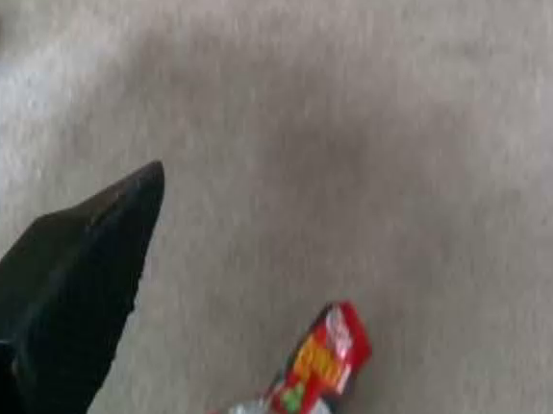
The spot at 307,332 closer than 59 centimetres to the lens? Yes.
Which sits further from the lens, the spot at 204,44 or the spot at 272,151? spot at 204,44
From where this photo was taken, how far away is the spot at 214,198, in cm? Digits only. 36.9
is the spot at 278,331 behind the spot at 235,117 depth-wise No.
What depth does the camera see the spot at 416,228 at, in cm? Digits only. 32.8
